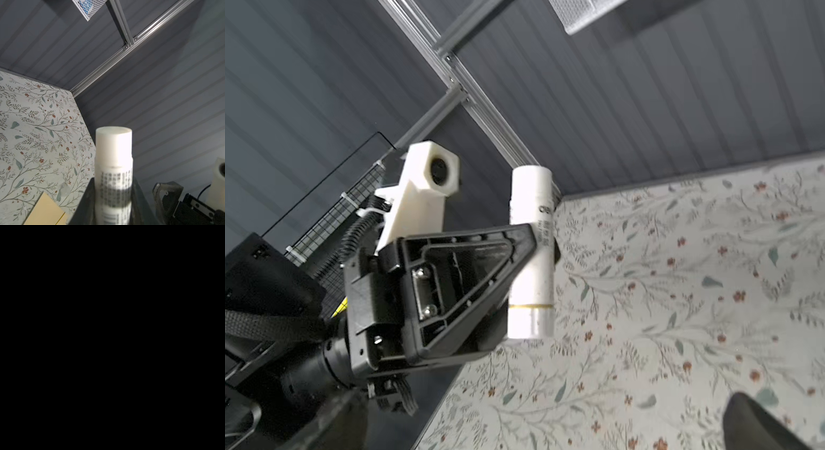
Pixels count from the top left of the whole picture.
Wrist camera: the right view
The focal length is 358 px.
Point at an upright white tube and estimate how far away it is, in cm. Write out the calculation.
Location: (530, 276)
Edges: (529, 339), (535, 165)
Size in the image = √((535 - 529)² + (339 - 165)²) = 174 px
Real size ≈ 9.0 cm
Depth = focal length × real size / size in the image = 358 × 9.0 / 174 = 18.5 cm
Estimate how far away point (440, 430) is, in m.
0.662
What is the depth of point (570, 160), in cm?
91.1
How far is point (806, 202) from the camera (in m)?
0.500
